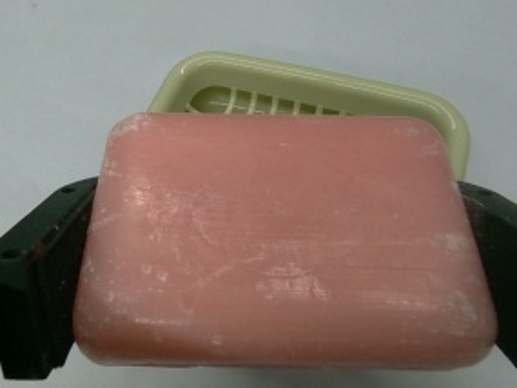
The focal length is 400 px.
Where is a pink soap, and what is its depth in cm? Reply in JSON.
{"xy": [282, 252], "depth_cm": 6.9}
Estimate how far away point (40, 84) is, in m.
0.225
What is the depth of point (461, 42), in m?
0.199
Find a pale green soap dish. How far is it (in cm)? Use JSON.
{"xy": [220, 82], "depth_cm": 17.7}
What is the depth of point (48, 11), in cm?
25.4
